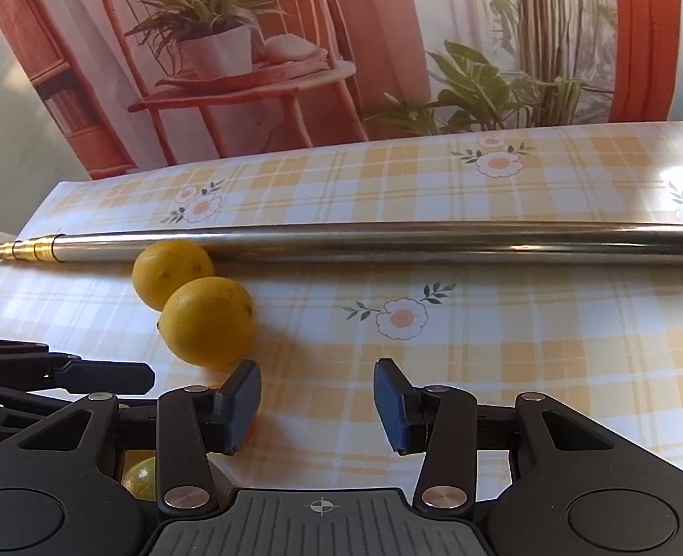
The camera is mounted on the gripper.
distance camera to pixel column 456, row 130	0.66 meters
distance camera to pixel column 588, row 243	0.24 meters
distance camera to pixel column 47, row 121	1.00 meters
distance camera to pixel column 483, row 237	0.26 meters
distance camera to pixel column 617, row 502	0.05 meters
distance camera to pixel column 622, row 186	0.29 meters
